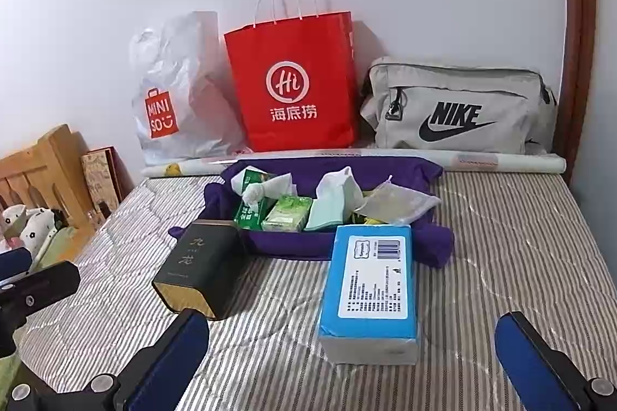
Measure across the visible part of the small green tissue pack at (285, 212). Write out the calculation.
Physical span ≈ 6.2 cm
Endpoints: (268, 212), (309, 214)
Span in pixels = √((309 - 268)² + (214 - 212)²) = 41 px
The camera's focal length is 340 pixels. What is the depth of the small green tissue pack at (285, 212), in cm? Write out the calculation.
Depth = focal length · physical span / span in pixels = 340 · 6.2 / 41 = 51.4 cm
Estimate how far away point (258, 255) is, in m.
0.459
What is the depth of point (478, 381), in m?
0.289
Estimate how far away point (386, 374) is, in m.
0.309
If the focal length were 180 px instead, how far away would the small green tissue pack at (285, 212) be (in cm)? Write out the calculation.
Depth = focal length · physical span / span in pixels = 180 · 6.2 / 41 = 27.2 cm
